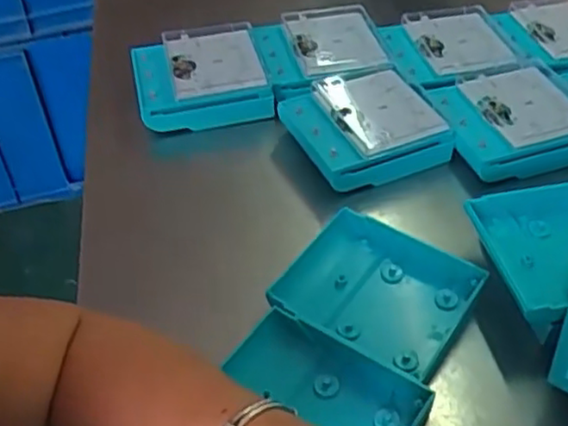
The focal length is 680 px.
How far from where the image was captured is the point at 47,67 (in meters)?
1.405

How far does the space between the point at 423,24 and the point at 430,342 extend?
35.0cm

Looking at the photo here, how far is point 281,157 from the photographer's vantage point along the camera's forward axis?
592 mm

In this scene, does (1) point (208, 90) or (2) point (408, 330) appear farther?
(1) point (208, 90)

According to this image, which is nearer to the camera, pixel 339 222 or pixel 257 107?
pixel 339 222

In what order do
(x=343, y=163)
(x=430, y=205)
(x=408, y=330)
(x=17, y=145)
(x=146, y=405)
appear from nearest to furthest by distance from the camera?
1. (x=146, y=405)
2. (x=408, y=330)
3. (x=343, y=163)
4. (x=430, y=205)
5. (x=17, y=145)

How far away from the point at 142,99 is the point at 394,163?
220 mm

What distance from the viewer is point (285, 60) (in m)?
0.627

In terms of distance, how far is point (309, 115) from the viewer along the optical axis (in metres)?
0.566

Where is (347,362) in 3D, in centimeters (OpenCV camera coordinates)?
(3.9, 9.2, 41.7)

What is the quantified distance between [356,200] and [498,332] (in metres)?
0.157

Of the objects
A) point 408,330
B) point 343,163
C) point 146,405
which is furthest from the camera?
point 343,163

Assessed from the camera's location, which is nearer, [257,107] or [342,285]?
[342,285]

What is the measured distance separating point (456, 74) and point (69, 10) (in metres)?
0.939

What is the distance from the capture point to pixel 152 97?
0.585 m

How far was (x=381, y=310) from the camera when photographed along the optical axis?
46.3cm

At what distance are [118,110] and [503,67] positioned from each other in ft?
1.269

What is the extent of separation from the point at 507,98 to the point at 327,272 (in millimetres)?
233

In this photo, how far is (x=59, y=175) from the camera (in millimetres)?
1550

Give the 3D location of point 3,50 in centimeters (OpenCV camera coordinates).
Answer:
(-54.7, -31.6, 134.9)

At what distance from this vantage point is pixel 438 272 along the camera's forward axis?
47.7 cm

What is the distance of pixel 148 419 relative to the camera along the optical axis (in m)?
0.312

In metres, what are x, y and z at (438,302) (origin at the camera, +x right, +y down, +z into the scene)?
(0.106, 0.061, 0.464)
